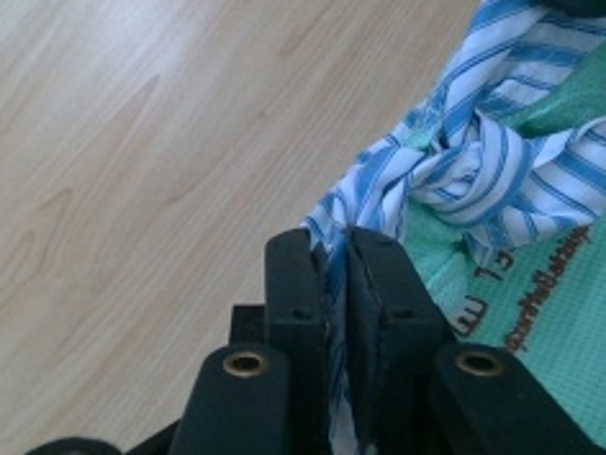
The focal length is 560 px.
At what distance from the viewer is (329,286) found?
0.313 feet

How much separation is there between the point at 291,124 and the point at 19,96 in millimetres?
149

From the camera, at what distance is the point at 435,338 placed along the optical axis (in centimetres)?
7.6

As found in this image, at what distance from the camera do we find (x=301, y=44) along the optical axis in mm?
271

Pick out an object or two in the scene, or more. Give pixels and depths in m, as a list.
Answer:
- striped cloth strip (484, 168): 0.101 m

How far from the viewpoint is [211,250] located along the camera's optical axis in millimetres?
228

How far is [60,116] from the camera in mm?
273

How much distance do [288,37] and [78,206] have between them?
0.129 metres

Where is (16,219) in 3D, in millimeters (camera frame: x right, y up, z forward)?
(-132, 4, 249)

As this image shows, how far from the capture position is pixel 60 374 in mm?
213

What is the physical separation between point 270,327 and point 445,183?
1.78 inches

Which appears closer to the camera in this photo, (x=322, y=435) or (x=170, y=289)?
(x=322, y=435)

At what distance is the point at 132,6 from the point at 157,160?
10.6 centimetres

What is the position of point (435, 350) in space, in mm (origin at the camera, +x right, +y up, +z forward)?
(18, -17, 76)

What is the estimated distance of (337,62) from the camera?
0.263 m

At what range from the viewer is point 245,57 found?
27.2 cm

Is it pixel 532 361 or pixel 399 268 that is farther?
pixel 532 361

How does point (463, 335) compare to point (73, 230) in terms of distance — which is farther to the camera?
point (73, 230)
